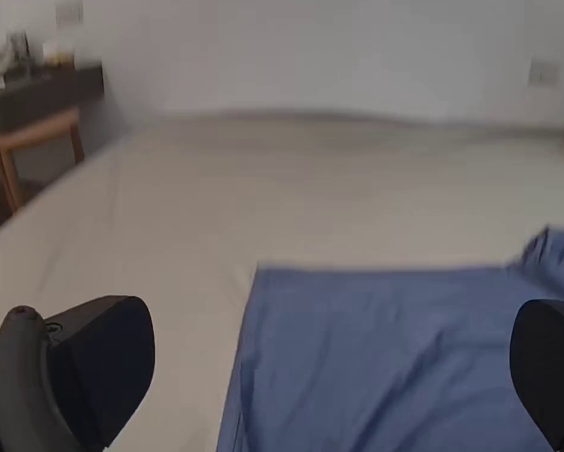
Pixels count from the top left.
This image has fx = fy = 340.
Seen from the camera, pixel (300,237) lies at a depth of 0.666 meters.
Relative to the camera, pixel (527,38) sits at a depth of 1.020 meters.
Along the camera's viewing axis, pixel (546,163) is 0.892 meters out.
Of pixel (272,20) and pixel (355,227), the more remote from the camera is pixel (272,20).
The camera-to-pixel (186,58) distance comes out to 1.252 meters.
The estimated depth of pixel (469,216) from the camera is 0.685 meters.
